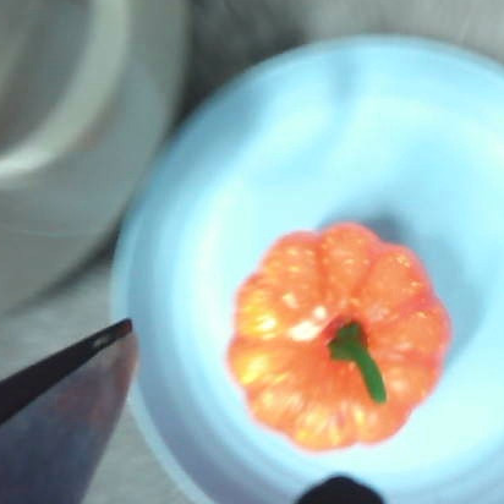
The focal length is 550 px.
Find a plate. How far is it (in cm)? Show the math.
Location: (412, 138)
Opposite edges: (381, 37), (381, 493)
Span in pixels = 493 - 37 = 456 px
Physical span ~ 18.2 cm
Distance from the camera = focal length * physical span / span in pixels = 550 * 18.2 / 456 = 22.0 cm
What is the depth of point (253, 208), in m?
0.24
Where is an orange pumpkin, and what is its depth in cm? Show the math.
Location: (339, 345)
Opposite edges: (280, 431), (393, 244)
Span in pixels = sqrt((393 - 280)**2 + (431 - 244)**2) = 218 px
Physical span ~ 7.2 cm
Distance from the camera = focal length * physical span / span in pixels = 550 * 7.2 / 218 = 18.2 cm
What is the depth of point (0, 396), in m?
0.09
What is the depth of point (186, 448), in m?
0.22
